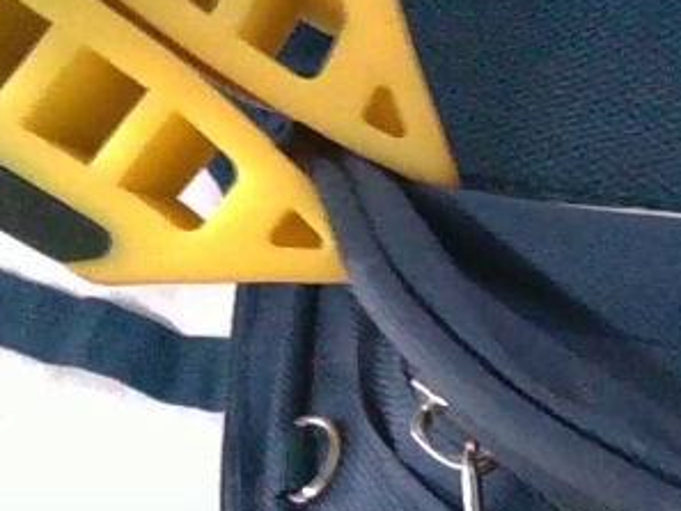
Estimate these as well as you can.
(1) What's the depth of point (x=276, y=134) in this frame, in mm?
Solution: 112
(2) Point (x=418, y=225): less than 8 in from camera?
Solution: Yes
